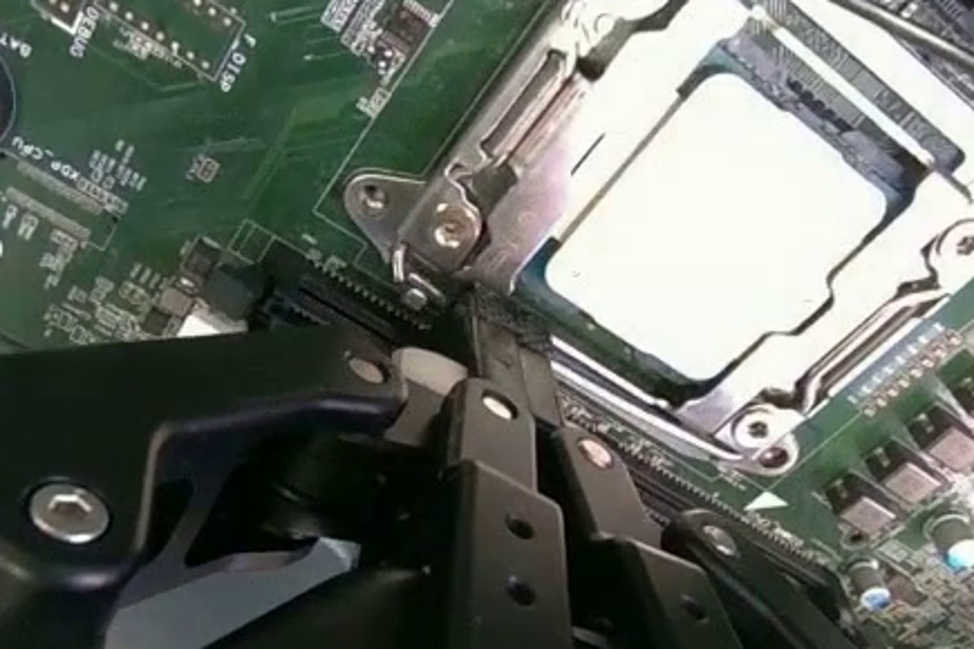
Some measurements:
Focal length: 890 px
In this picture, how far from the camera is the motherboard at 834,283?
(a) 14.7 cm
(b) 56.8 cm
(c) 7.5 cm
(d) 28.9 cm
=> a
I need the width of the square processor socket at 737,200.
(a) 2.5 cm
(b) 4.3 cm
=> b
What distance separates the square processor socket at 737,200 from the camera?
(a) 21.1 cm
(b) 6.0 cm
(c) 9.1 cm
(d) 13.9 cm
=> d
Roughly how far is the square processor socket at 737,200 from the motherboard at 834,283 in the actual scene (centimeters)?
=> 2.4 cm
